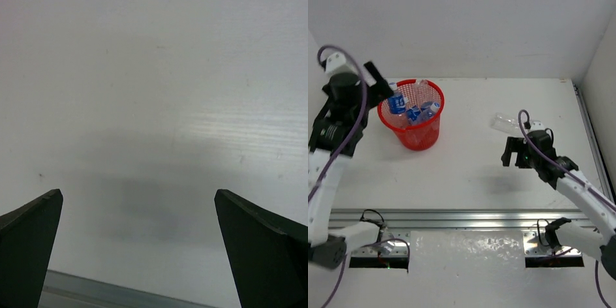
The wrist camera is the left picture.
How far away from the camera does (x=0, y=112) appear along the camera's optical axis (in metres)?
0.321

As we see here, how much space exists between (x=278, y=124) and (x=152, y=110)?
0.422 ft

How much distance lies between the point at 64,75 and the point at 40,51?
46mm

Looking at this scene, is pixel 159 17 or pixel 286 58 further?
pixel 159 17

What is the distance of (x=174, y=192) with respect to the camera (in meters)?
0.281

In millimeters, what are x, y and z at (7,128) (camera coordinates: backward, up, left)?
(-320, 32, 189)

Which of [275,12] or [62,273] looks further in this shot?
[62,273]

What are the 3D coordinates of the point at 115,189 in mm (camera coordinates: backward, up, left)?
(-294, -40, 45)

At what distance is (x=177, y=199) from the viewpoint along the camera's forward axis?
0.281 m

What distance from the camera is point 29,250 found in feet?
0.344

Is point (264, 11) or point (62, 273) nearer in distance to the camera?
point (264, 11)

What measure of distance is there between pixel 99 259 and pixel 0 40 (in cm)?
30.4

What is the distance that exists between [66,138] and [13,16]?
172 mm

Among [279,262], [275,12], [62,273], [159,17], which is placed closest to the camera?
[279,262]

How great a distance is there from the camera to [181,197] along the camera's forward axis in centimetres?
28.0

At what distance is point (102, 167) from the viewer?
0.296m

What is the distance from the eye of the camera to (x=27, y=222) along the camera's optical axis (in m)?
0.103

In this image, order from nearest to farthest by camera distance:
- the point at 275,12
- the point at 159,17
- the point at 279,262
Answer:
the point at 279,262 → the point at 275,12 → the point at 159,17

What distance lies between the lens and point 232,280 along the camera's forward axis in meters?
0.273

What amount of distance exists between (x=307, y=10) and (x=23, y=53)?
31.7 centimetres

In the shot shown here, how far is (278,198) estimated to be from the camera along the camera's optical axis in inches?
10.34

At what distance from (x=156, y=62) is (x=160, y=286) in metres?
0.250

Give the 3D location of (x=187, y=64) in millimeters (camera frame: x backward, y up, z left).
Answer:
(-275, 95, -36)
